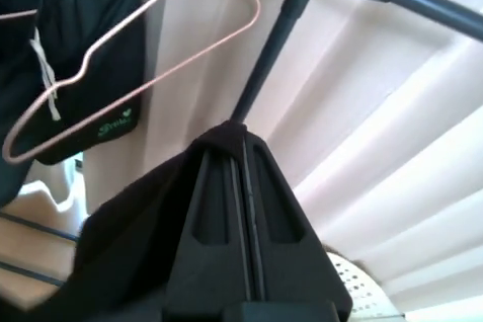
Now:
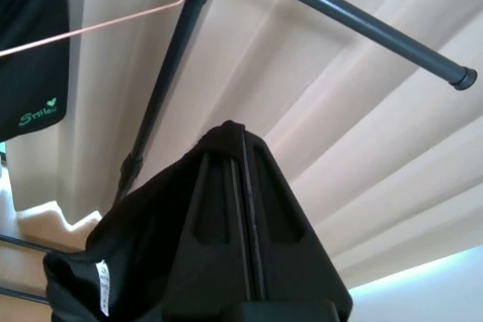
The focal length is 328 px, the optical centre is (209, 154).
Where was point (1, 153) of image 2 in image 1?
[77, 160]
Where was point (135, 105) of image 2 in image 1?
[204, 115]
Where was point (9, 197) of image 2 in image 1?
[82, 202]
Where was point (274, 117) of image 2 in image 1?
[351, 126]
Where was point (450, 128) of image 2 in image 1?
out of view
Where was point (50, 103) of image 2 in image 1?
[125, 114]
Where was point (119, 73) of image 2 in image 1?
[192, 84]
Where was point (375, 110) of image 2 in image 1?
[468, 117]
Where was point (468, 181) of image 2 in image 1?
out of view
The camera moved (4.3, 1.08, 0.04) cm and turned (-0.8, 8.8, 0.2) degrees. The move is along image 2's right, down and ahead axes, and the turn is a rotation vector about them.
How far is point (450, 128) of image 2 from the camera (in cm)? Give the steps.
Match in image 1: out of view, so can't triangulate
Depth: about 62.3 cm
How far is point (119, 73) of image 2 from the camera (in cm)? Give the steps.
Match in image 1: (192, 84)
Lens distortion: small
Corrected for the turn = (192, 84) rotated by (0.8, -8.8, -0.2) degrees = (140, 78)
Disparity in x = 140 - 119 = 21 px
Pixels from centre = 140 - 209 = -69 px
Depth = (focal length * move right - pixels from centre * move ahead) / disparity = (328 * 4.3 - (-69) * 0.04) / 21 = (1410.4 - (-2.76)) / 21 = 1413.16 / 21 = 67.3 cm
